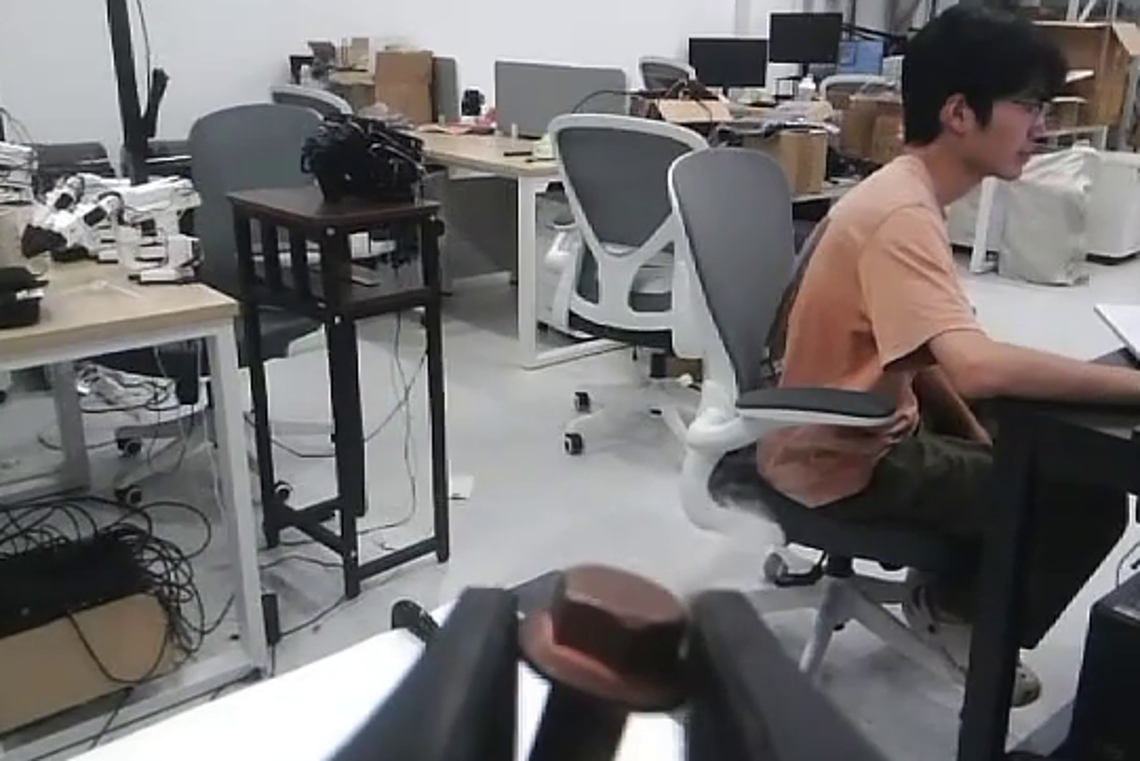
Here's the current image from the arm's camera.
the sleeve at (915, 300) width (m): 0.138
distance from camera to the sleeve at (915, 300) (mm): 1494
